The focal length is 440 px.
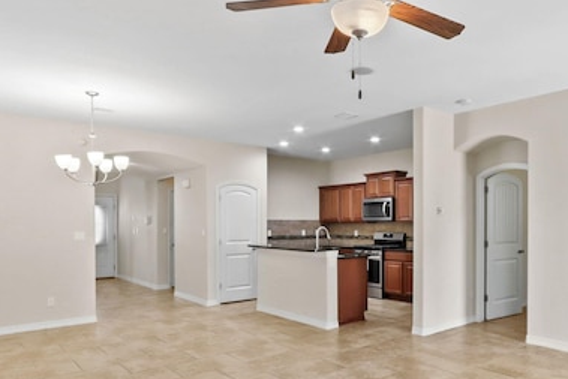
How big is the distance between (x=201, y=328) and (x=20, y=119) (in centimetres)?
349

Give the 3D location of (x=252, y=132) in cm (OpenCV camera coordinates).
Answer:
(-42, -84, 683)

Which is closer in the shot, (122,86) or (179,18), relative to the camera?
(179,18)

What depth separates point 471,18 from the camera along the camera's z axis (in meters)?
2.86

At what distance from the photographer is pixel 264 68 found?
4.03 meters

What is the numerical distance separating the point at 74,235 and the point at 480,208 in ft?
17.9

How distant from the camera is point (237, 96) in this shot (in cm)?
493

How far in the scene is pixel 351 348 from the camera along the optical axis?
4.59 metres

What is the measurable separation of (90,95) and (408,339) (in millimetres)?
4365

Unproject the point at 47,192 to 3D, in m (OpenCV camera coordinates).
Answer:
(-2.99, 0.07, 6.30)

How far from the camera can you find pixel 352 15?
1.98 m

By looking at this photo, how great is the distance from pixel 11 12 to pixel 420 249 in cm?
422

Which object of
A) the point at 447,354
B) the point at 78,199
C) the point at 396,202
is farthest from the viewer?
the point at 396,202

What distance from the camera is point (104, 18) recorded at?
3.24 m

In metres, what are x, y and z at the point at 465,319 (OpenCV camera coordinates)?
(2.40, 1.72, 5.35)

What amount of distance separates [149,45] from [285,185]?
6.15 m

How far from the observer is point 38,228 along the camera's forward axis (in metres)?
6.24

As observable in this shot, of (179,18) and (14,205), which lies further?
(14,205)

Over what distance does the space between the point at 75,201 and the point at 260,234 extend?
2876 mm

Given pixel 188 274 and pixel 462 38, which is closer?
pixel 462 38

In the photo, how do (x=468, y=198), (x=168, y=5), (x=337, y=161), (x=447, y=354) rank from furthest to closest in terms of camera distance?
(x=337, y=161)
(x=468, y=198)
(x=447, y=354)
(x=168, y=5)

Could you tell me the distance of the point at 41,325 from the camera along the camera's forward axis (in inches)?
242

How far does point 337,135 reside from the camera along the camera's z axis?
6.95 meters
